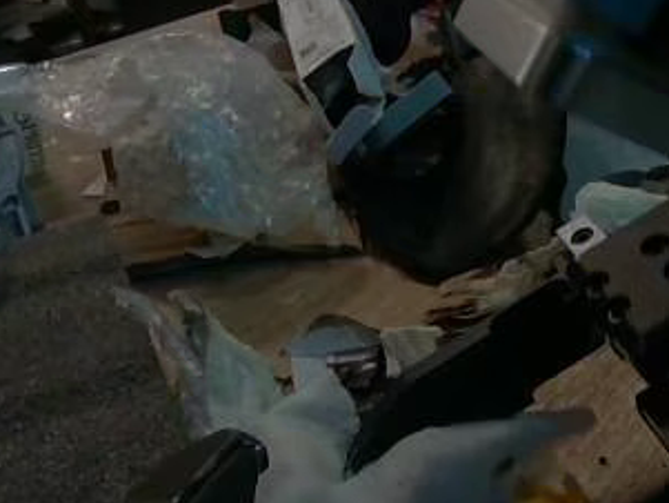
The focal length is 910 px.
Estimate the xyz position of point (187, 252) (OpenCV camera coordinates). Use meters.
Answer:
(-0.054, 0.001, 0.355)

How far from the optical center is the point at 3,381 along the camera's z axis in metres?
0.209

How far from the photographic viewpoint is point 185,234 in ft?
1.152

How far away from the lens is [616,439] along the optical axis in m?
0.236

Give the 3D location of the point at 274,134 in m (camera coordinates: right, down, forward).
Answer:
(-0.023, -0.045, 0.373)

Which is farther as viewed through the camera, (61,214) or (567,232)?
(61,214)

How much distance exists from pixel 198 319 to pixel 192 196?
0.100m

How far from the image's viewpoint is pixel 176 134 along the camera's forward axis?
0.347 meters

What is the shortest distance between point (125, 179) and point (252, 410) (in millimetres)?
142

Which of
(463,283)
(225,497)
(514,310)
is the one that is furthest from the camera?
(463,283)

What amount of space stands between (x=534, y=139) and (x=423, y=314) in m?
0.089

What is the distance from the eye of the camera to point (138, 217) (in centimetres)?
35.6

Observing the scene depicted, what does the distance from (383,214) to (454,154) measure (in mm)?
39

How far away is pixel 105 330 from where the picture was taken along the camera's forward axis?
22.6 cm

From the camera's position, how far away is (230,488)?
98 mm

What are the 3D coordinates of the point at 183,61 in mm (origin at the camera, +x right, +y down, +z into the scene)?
(-58, -74, 379)

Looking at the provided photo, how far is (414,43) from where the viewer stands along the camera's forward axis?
1.698 feet

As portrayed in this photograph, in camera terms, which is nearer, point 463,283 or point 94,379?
point 94,379

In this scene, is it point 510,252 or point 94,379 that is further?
point 510,252

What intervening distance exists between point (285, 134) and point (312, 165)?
0.016 meters

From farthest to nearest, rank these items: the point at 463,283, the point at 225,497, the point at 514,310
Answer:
the point at 463,283 → the point at 514,310 → the point at 225,497

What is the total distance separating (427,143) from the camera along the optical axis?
0.389 meters

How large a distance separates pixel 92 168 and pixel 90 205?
0.015m
